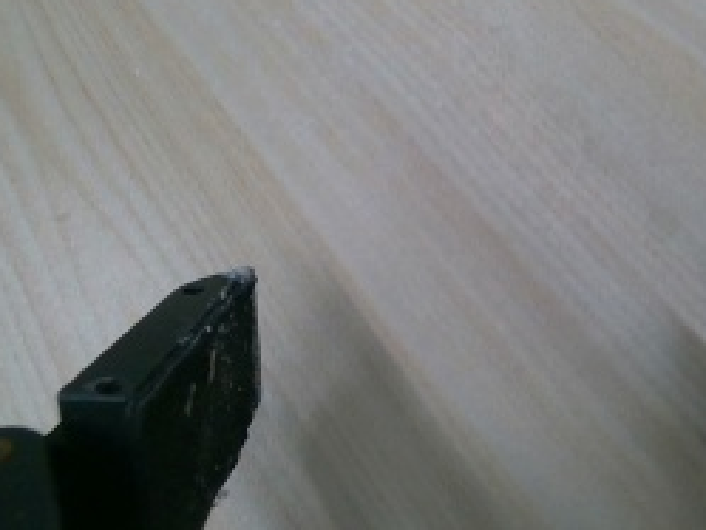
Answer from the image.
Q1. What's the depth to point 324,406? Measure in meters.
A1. 0.117 meters

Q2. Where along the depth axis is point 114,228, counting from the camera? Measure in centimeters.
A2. 14.0 centimeters

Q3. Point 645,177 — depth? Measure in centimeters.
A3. 11.9 centimeters

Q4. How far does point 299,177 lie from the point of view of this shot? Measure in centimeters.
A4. 13.4 centimeters

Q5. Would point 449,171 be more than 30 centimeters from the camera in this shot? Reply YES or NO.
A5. NO

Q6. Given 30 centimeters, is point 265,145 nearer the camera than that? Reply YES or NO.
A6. YES

